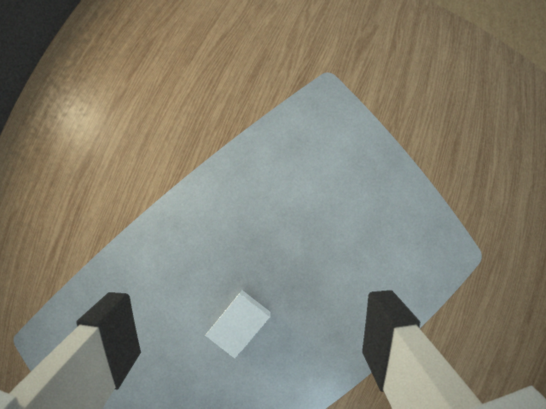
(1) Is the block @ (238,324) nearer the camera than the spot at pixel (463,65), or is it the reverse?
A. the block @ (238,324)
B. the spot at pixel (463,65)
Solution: A
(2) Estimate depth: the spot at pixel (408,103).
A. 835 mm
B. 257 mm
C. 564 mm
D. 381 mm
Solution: D
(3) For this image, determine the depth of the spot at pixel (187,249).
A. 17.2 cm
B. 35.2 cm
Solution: B
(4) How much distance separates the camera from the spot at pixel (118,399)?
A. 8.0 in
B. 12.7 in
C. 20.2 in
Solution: B
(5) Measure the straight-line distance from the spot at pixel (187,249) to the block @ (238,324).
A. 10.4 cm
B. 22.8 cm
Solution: A
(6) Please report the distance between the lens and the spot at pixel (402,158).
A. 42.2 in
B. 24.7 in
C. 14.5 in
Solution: C
